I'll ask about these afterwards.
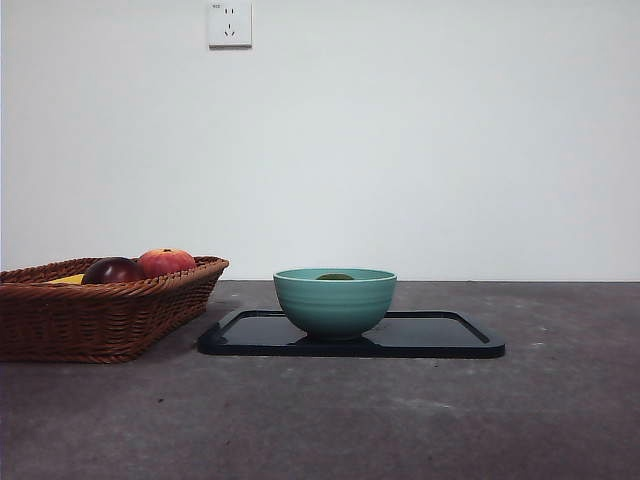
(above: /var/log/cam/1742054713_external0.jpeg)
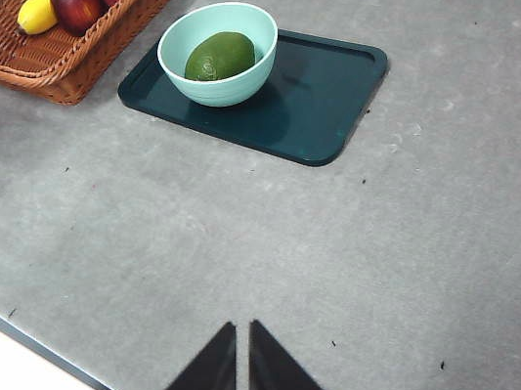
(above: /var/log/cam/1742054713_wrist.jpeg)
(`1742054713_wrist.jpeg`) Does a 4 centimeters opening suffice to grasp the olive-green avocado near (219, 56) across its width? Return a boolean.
False

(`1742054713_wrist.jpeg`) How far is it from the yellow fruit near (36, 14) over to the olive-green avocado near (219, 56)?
27.9 centimeters

